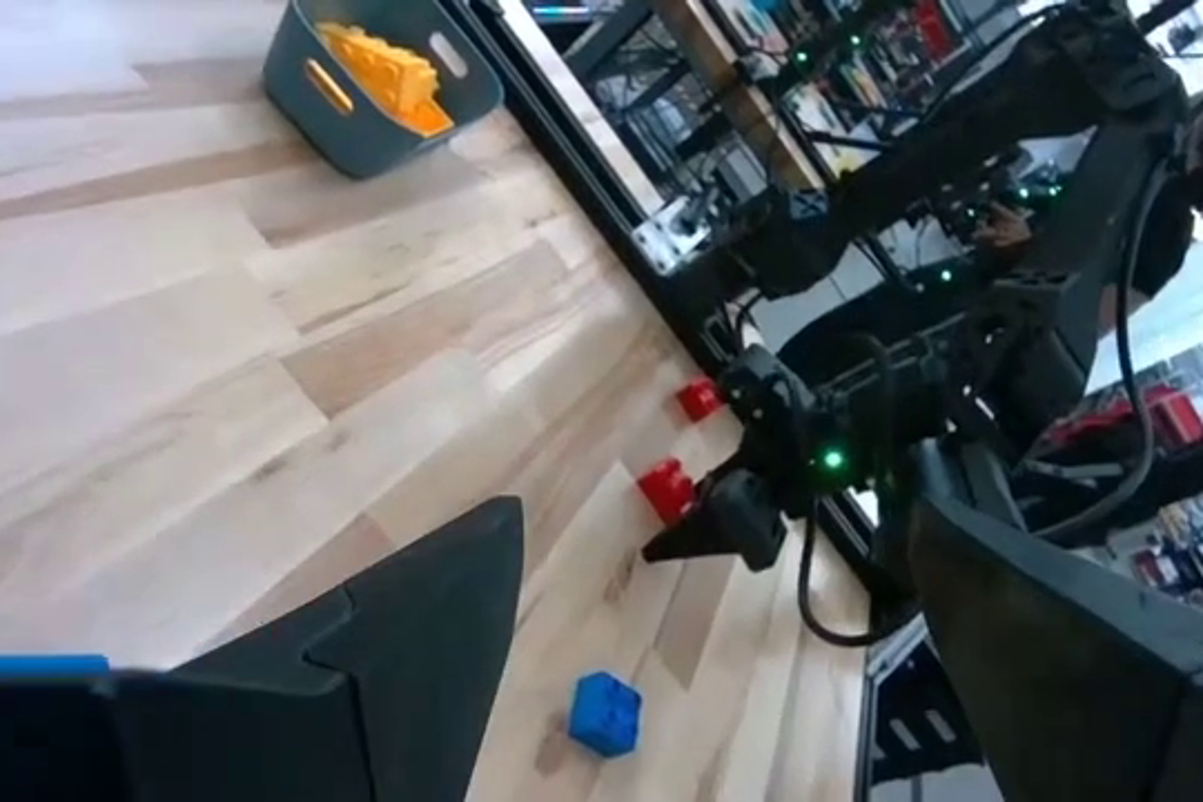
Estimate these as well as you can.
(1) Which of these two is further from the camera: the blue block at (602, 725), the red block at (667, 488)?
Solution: red block
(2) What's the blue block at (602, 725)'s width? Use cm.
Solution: 3.6
